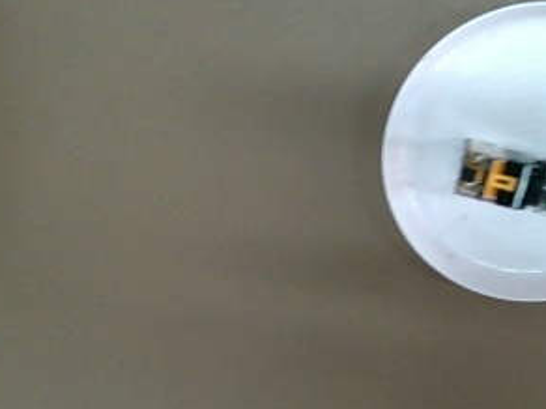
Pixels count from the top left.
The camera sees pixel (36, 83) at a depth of 52.5 cm.
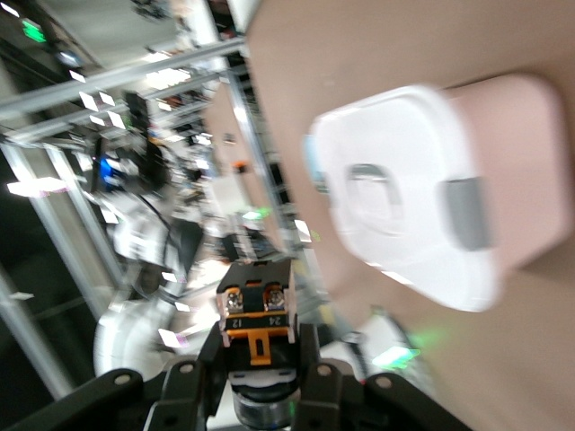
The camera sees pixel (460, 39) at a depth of 41.3 cm.
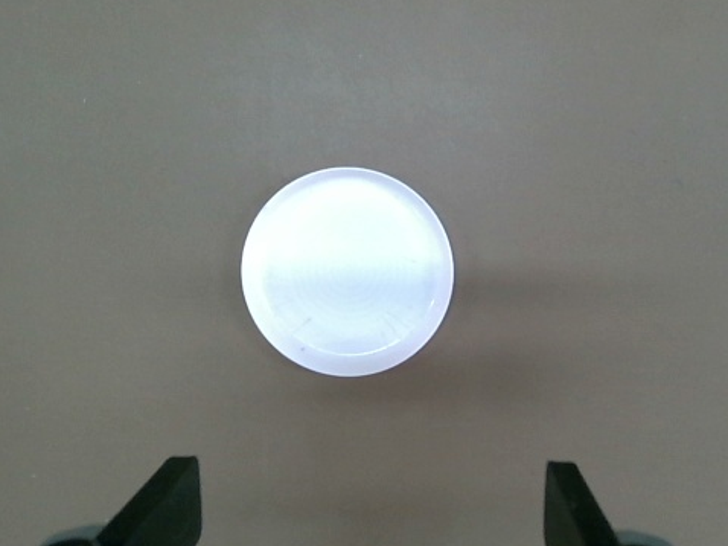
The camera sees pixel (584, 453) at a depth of 55.2 cm.
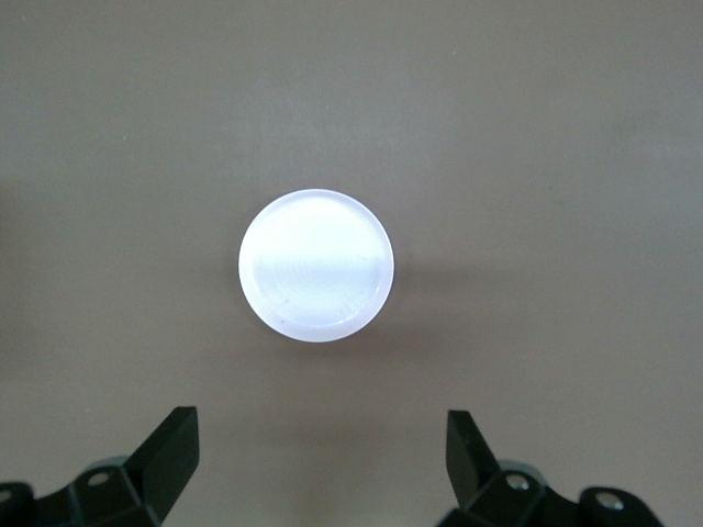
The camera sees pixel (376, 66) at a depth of 48.9 cm.
